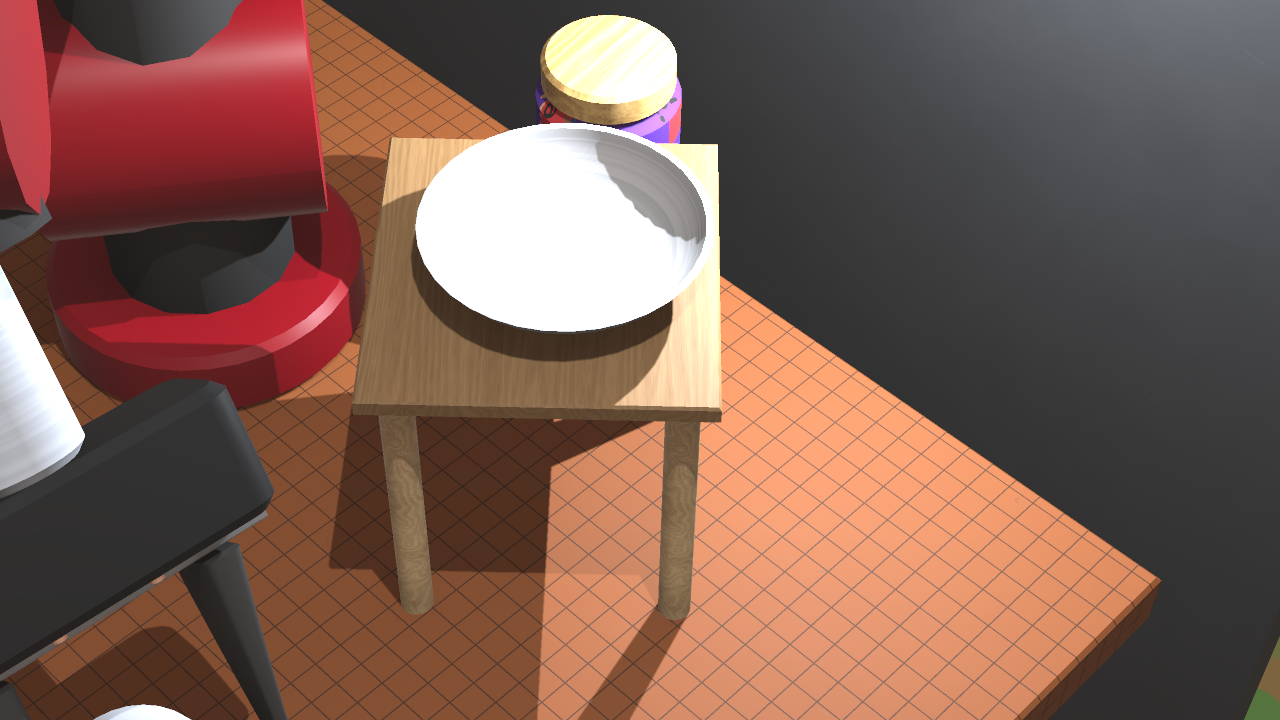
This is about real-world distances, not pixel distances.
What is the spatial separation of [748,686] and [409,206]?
22.9 centimetres

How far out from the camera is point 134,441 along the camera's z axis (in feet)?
2.002

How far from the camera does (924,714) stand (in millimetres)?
804

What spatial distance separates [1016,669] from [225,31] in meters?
0.401

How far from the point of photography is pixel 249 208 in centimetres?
84.2

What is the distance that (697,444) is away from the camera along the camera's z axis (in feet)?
2.476

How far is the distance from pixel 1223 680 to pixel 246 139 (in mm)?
597

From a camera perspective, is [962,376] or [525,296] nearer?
[525,296]

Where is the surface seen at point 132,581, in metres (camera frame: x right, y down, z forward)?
(-0.150, 0.065, 0.610)

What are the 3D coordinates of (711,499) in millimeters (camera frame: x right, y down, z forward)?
(30, 59, 874)

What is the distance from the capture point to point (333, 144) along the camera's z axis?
40.14 inches

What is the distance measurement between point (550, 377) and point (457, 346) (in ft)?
0.121

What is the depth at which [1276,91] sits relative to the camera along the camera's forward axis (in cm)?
85.4

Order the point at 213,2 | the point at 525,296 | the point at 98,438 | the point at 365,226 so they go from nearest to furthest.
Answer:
1. the point at 98,438
2. the point at 525,296
3. the point at 213,2
4. the point at 365,226

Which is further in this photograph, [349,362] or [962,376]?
[962,376]

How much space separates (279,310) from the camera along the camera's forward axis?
89.5cm

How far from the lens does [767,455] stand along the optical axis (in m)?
0.890
